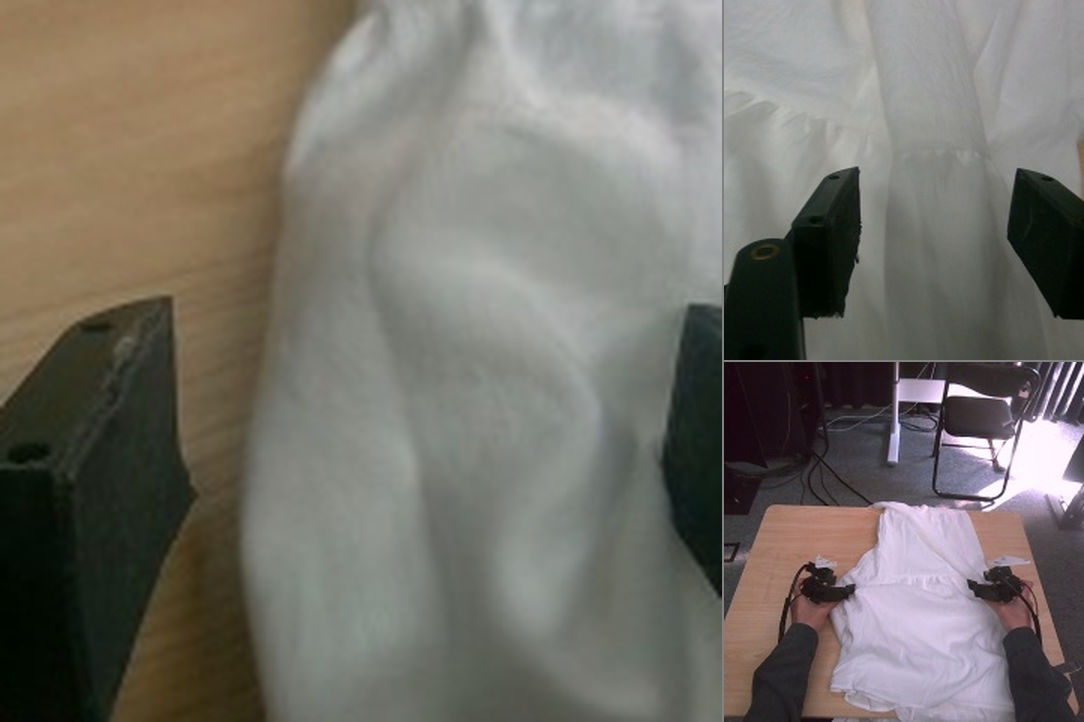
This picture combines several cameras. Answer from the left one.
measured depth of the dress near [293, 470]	10 centimetres
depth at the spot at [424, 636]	9 centimetres
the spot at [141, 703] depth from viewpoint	10 centimetres
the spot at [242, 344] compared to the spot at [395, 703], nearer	the spot at [395, 703]
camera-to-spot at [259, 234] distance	13 centimetres
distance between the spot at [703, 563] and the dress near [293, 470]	4 centimetres
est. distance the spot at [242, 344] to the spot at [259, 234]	2 centimetres
